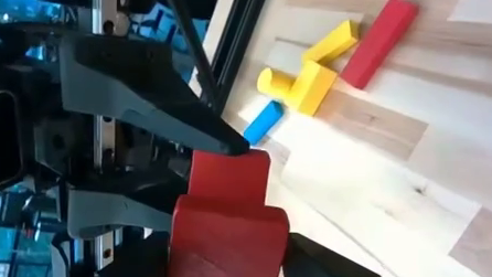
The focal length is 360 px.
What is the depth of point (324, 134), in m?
0.426
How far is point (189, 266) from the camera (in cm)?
9.8
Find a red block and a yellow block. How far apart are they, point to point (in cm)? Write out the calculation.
Red block: pixel (400, 10), depth ~ 34.5 cm
Yellow block: pixel (327, 50), depth ~ 42.1 cm
Gap across the image ~ 4.5 cm
Depth gap = 42.1 - 34.5 = 7.6 cm
Distance = sqrt(gap across the image**2 + depth gap**2) = sqrt(4.5**2 + 7.6**2) = 8.8 cm
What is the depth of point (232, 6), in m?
0.641
